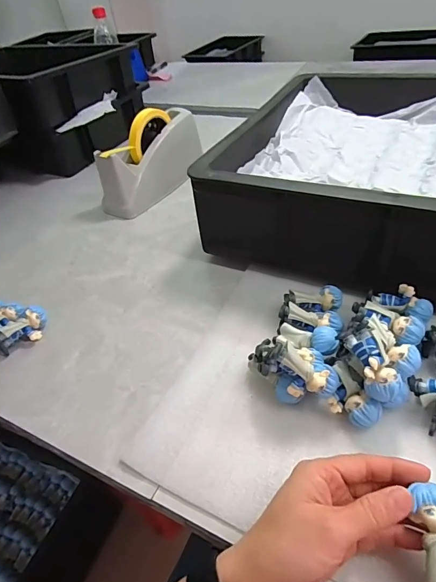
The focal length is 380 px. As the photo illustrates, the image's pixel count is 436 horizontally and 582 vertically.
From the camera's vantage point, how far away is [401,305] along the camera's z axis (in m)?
0.385

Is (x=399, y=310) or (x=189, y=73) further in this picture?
(x=189, y=73)

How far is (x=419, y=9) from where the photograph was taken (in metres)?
2.021

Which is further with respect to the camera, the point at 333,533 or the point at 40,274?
the point at 40,274

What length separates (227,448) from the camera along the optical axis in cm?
32.1

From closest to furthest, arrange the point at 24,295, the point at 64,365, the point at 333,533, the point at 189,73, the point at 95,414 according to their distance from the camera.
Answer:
the point at 333,533
the point at 95,414
the point at 64,365
the point at 24,295
the point at 189,73

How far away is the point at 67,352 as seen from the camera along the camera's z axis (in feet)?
1.401

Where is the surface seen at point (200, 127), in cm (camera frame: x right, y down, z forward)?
(-4.1, -37.7, 87.3)

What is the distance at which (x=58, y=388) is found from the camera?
1.283ft

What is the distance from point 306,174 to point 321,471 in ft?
1.282

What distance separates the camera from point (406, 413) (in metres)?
0.323

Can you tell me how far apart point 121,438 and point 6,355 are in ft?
0.624

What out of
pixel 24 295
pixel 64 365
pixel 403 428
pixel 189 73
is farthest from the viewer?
pixel 189 73

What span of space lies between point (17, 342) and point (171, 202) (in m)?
0.324

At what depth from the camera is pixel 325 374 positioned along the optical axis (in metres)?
0.314

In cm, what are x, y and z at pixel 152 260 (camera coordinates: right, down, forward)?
(-9.3, -4.3, 53.7)

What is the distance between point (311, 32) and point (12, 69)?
1.865m

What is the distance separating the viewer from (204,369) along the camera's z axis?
0.387 metres

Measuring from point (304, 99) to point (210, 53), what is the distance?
1979 mm

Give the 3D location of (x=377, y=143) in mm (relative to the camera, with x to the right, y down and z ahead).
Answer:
(235, -217, 559)

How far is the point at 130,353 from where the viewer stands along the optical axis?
0.418 meters

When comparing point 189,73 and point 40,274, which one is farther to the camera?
point 189,73

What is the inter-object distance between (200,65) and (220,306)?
1.107 m
